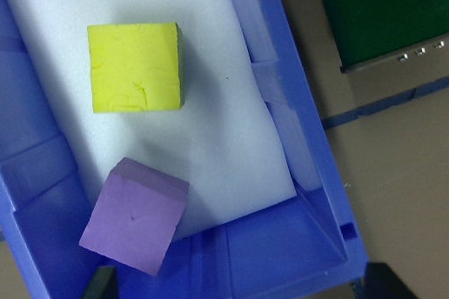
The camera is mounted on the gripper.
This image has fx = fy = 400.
Is a finger opening of 0.1m wide enough for the yellow cube at (136,67)? Reply YES or NO.
YES

If someone slid the purple cube at (136,215) over to the yellow cube at (136,67), would it travel up or down in the frame?
Up

Compared with 0.09m, is the purple cube at (136,215) narrower? Reply YES or NO.
YES

Which way across the photo must the blue bin at (291,209) be dragged so that it reaches the purple cube at (136,215)? Answer right or left.
Left

Relative to the blue bin at (291,209), is the yellow cube at (136,67) on the left or the right in the image?
Left

With respect to the image's vertical axis, is the yellow cube at (136,67) displaced down or up from the blue bin at (291,209)?
Up

